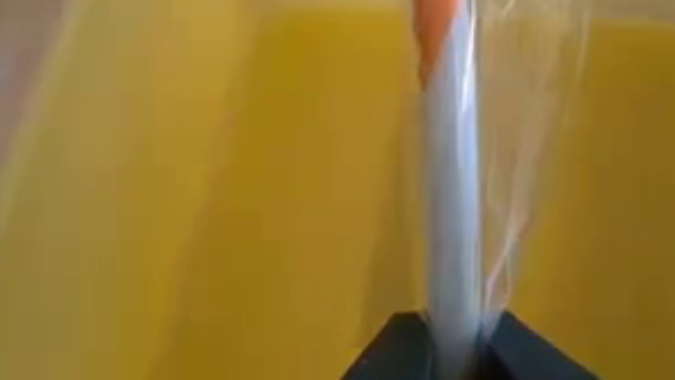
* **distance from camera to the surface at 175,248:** 0.196 m.
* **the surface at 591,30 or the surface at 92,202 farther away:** The surface at 591,30.
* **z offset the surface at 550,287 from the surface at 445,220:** 0.074 m.
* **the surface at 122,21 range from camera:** 0.168 m.
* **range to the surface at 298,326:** 0.186 m.
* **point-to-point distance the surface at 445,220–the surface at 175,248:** 0.108 m.
